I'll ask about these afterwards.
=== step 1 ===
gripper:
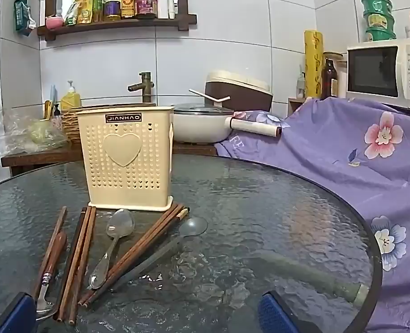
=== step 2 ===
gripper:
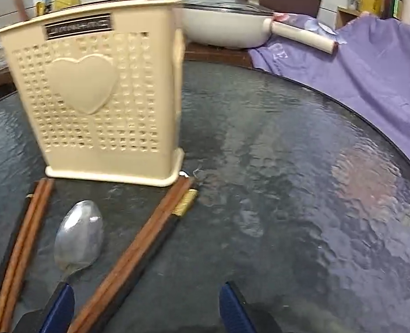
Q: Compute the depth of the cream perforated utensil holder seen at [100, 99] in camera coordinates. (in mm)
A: 193
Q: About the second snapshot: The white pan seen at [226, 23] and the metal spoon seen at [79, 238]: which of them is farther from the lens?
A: white pan
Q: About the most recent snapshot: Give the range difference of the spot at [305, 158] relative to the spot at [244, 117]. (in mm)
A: -68
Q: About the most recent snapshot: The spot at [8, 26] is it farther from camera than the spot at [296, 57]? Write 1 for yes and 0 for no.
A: 0
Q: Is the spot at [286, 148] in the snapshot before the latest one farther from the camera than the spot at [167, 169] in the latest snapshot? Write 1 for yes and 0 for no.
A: 1
